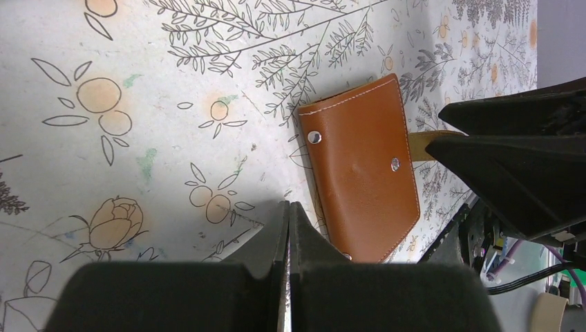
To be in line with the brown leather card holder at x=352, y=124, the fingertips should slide 33 mm to the right.
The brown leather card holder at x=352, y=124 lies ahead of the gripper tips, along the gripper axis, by 38 mm.
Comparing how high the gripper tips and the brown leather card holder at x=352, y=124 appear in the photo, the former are lower.
